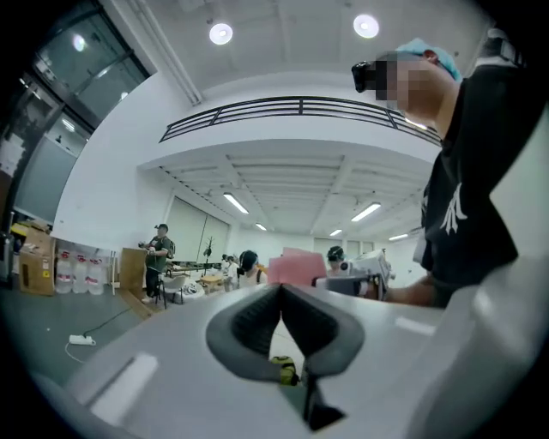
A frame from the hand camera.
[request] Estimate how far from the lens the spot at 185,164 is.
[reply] 225.2 cm
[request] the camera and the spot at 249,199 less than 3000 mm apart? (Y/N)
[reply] N
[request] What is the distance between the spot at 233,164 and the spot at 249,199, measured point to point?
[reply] 147.6 cm
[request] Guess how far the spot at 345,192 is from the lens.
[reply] 264.3 cm
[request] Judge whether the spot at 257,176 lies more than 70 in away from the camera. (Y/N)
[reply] Y
